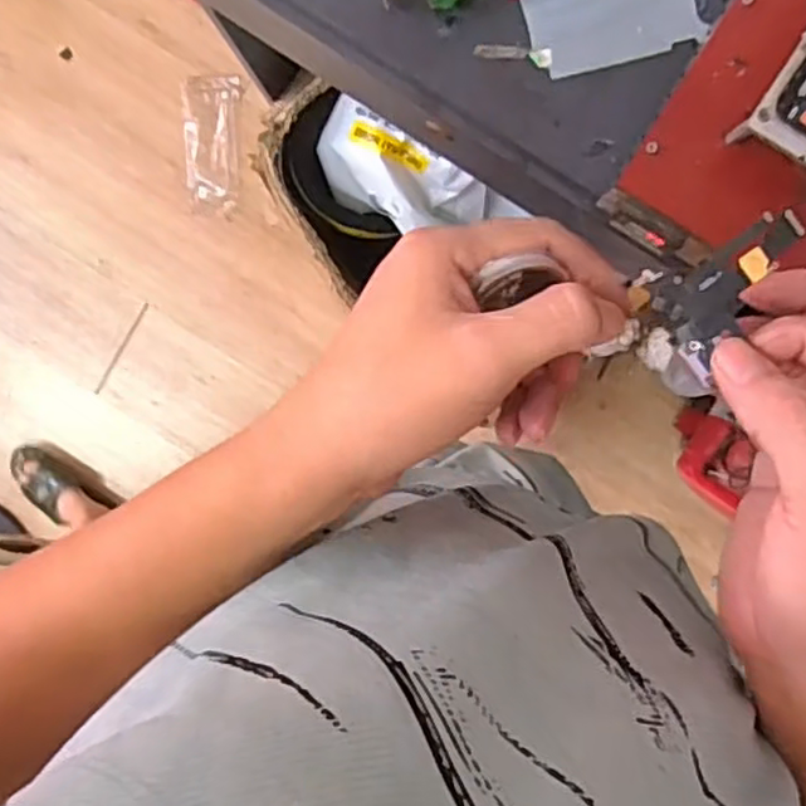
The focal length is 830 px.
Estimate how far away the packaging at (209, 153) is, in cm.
139.3
